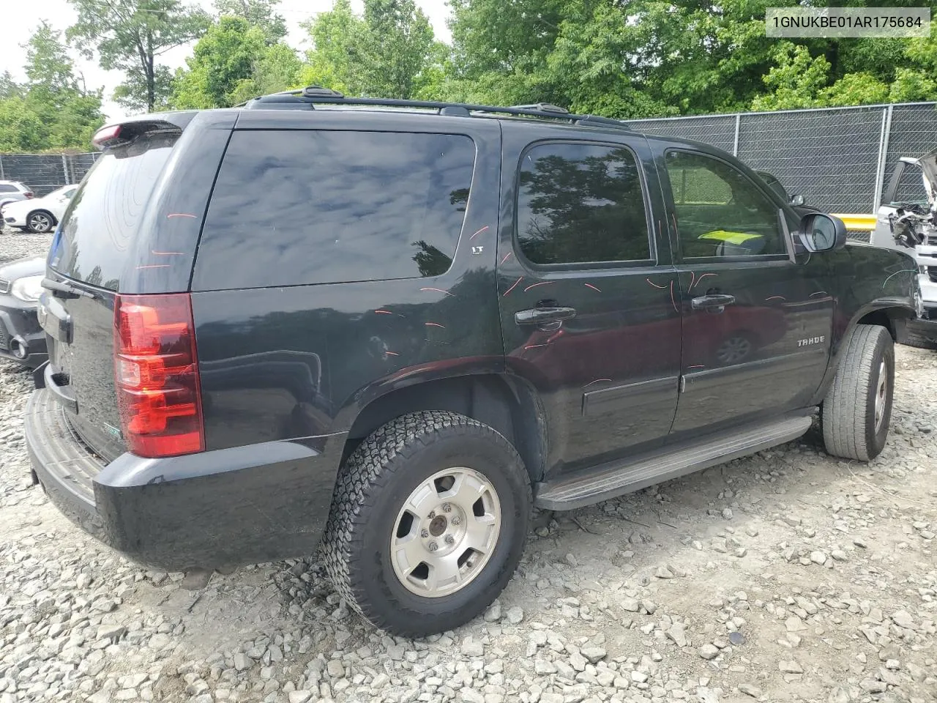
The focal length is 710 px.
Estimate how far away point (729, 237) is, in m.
3.56
